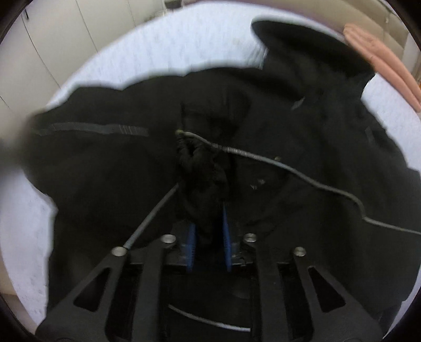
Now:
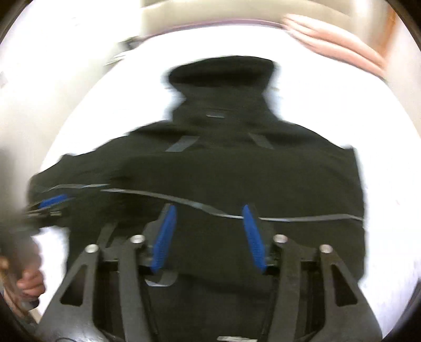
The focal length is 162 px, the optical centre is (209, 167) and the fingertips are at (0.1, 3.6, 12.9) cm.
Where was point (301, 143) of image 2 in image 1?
[392, 152]
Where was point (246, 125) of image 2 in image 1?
[356, 116]
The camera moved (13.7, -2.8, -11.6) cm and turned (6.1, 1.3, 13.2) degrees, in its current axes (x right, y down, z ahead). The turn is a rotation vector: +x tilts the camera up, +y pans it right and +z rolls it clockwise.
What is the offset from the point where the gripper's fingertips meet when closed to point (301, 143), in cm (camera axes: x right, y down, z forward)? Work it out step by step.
Same point in image 1: (392, 152)
Lens distortion: too large to triangulate
Estimated depth ~ 23.8 cm
Right of the camera ~ 15.4 cm
Down from the camera ~ -4.0 cm
From the fingertips = (right, down, depth) - fingertips = (15.4, -4.0, 23.8) - (0.1, 3.6, 12.9) = (15.3, -7.6, 10.9) cm
If I closed now, would that point be between the fingertips? no
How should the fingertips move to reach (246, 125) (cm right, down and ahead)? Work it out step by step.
Same point in image 1: (356, 116)
Lens distortion: too large to triangulate
Estimated depth ~ 28.3 cm
Right of the camera ~ 6.7 cm
Down from the camera ~ -7.7 cm
From the fingertips = (right, down, depth) - fingertips = (6.7, -7.7, 28.3) - (0.1, 3.6, 12.9) = (6.6, -11.3, 15.4) cm
If I closed now, would that point be between the fingertips? no
